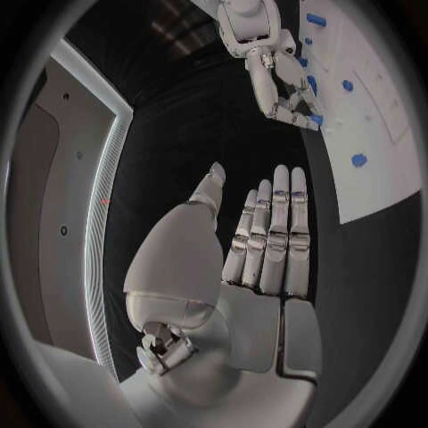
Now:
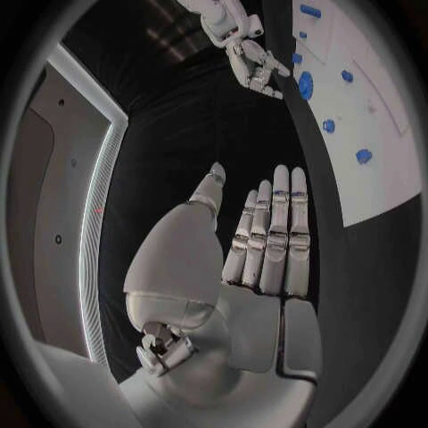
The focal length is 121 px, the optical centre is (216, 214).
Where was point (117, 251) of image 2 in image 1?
[121, 242]
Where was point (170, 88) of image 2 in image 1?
[176, 82]
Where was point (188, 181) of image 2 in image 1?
[193, 175]
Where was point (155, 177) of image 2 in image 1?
[161, 170]
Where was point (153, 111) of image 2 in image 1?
[159, 104]
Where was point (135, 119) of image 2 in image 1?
[140, 111]
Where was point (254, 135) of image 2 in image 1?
[259, 132]
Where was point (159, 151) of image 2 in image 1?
[164, 144]
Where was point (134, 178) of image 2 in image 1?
[139, 170]
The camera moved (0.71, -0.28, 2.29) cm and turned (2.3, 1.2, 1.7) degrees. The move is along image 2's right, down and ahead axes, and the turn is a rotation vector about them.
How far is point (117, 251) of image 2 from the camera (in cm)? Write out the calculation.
Match in image 1: (121, 242)
Lens distortion: too large to triangulate
Estimated depth ≈ 78.9 cm
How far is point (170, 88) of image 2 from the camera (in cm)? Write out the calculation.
Match in image 1: (176, 82)
Lens distortion: too large to triangulate
Estimated depth ≈ 120.3 cm
